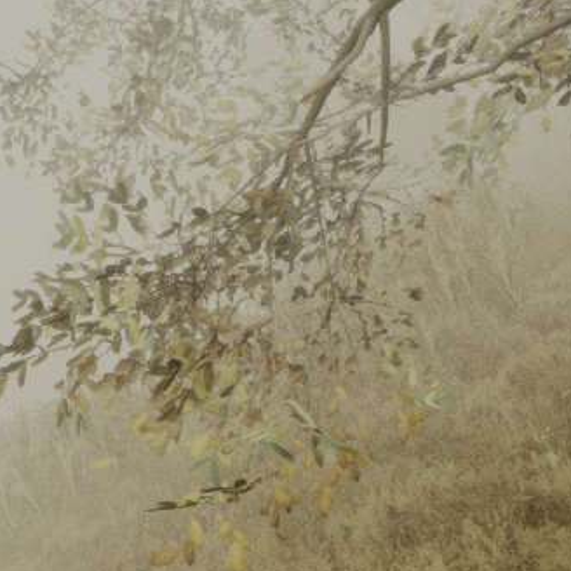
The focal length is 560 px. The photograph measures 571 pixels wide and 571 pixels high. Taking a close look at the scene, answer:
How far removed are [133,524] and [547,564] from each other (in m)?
4.80

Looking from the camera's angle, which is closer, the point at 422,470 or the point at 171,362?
the point at 171,362

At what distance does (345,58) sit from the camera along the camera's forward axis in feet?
12.3

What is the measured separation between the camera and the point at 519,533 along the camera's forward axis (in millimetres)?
4894

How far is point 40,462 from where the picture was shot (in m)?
9.44

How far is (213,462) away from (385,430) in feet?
10.4

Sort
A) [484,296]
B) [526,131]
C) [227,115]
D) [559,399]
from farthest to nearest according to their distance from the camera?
[227,115], [526,131], [484,296], [559,399]

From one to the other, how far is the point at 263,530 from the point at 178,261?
8.55ft

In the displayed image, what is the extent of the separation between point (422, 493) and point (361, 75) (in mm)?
3766

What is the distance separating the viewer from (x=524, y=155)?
2045 centimetres

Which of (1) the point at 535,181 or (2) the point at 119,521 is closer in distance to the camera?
(2) the point at 119,521

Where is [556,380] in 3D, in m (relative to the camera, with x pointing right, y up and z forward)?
(2.35, -0.76, 5.73)

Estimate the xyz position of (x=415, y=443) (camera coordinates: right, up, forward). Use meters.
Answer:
(1.32, -1.62, 6.78)

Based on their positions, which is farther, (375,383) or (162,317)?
(375,383)

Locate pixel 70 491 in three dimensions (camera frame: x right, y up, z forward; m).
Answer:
(-3.42, -3.14, 8.92)

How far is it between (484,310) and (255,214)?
470 cm

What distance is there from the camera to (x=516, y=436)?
567cm

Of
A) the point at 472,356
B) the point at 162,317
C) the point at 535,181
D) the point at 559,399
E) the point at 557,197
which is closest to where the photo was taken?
the point at 162,317

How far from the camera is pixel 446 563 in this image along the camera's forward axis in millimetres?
4629

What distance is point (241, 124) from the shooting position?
4637 millimetres

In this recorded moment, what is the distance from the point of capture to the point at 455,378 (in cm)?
725
